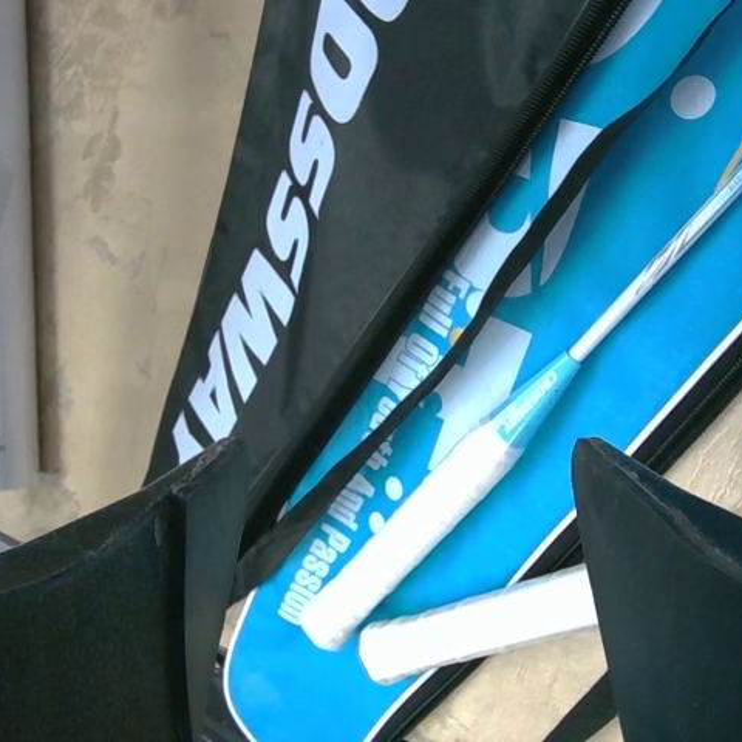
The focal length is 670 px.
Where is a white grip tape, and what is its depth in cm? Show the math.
Pixel: (479, 459)
Edges: (388, 521), (424, 555)
Size in pixels = sqrt((424 - 388)^2 + (555 - 521)^2) = 50 px
Physical size ≈ 2.4 cm
Distance from the camera = focal length * physical size / size in pixels = 670 * 2.4 / 50 = 32.2 cm
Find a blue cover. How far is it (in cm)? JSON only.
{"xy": [302, 691], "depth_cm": 38.3}
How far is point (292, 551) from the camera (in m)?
0.383
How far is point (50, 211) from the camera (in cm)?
51.1
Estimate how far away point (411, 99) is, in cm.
29.1
